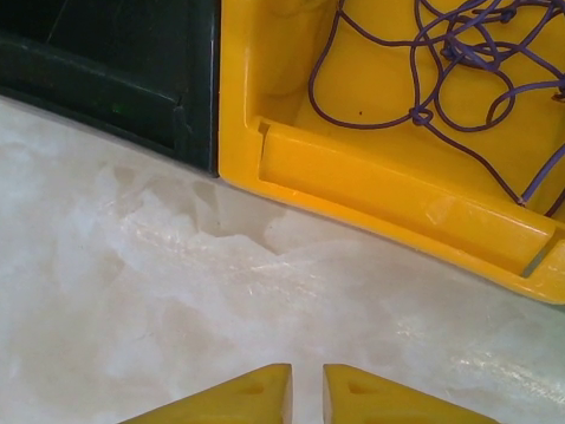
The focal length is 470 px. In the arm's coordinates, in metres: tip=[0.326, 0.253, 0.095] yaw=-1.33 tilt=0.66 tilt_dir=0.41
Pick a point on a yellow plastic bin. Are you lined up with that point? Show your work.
Yellow plastic bin: at (397, 183)
Spot straight below the gripper: (334, 348)
Gap right in the image ≈ 0.022 m
Gap up in the image ≈ 0.052 m
Image right, in the arm's axes = (cos(yaw), sin(yaw)) = (cos(-1.33), sin(-1.33)) = (0.238, -0.971)
Image up, in the arm's axes = (-sin(yaw), cos(yaw)) = (0.971, 0.238)
Move = gap right × image right + gap up × image up = 0.022 × (0.238, -0.971) + 0.052 × (0.971, 0.238) = (0.056, -0.009) m
New position = tip + move = (0.326, 0.253) + (0.056, -0.009) = (0.382, 0.244) m
Distance to move = √(0.056² + (-0.009)²) = 0.057 m
Lined up (within 0.02 m)? 0.057 ≥ 0.02, so no
